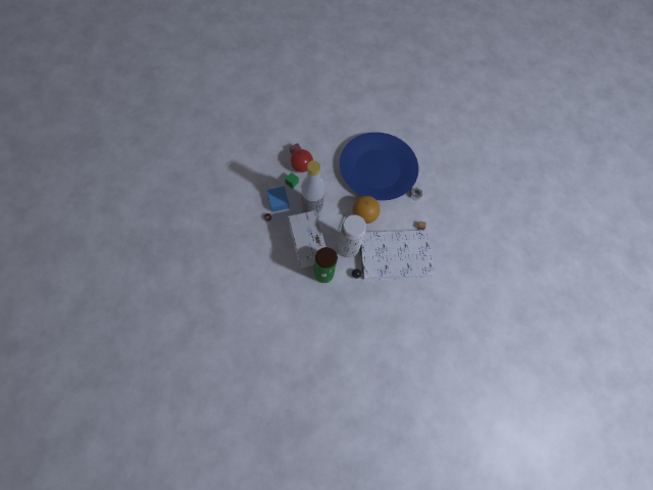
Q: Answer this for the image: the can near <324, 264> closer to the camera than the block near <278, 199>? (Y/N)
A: Y
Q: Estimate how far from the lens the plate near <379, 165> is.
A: The camera is separated from the plate near <379, 165> by 47.3 inches.
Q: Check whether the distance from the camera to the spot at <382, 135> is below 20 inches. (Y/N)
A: N
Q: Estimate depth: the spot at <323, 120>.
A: From the viewpoint of this photo, the spot at <323, 120> is 49.4 inches away.
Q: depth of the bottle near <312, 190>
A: The camera is separated from the bottle near <312, 190> by 38.7 inches.
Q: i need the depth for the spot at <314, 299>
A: Seen from the camera, the spot at <314, 299> lies at a depth of 41.1 inches.
